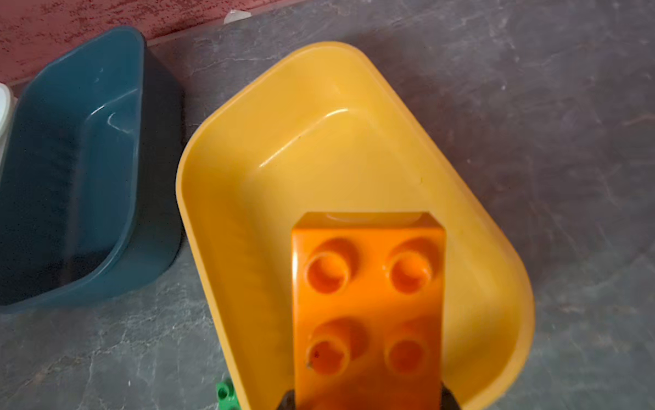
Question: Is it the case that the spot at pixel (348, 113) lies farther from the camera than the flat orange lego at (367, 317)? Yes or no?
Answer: yes

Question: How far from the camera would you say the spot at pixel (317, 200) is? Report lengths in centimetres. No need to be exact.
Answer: approximately 30 cm

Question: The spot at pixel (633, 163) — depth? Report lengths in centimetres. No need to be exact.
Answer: approximately 22 cm

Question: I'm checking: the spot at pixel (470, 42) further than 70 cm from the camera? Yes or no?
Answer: no

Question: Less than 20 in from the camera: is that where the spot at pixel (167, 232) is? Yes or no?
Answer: yes

